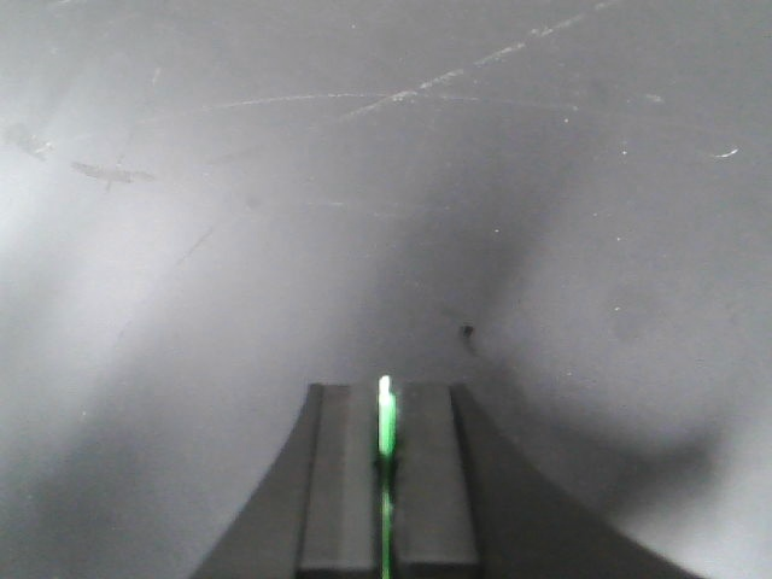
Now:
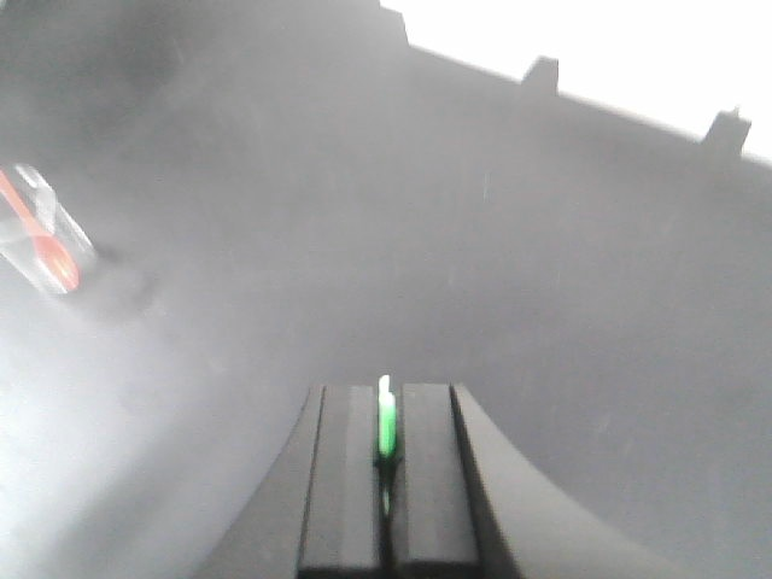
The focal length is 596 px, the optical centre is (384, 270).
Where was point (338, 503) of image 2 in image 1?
moved
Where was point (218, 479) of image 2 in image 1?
[80, 317]
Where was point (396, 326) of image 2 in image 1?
[351, 21]
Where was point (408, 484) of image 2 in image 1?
moved
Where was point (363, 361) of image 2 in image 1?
[297, 94]
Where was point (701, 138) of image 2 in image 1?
out of view
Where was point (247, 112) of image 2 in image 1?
out of view
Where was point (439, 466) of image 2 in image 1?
moved
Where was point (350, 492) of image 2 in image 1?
moved
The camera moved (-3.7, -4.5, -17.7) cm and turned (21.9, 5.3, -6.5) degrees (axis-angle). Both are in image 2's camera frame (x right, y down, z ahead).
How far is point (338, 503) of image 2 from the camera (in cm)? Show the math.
Same point in image 1: it moved, so can't triangulate
Depth by eye: about 8.1 cm
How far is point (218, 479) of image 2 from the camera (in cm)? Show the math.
Same point in image 1: (80, 317)
Lens distortion: small
Without the rotation = (80, 317) rotated by (-21.9, -5.3, 6.5) degrees = (-48, 529)
Parallax in x = -48 - 218 = -266 px
Pixels from centre = -48 - 384 = -432 px
Depth = (focal length * move right - pixels from centre * move ahead) / parallax = (596 * (-3.7) - (-432) * (-17.7)) / (-266) = (-2205.2 - 7646.4) / (-266) = -9851.6 / (-266) = 37.0 cm
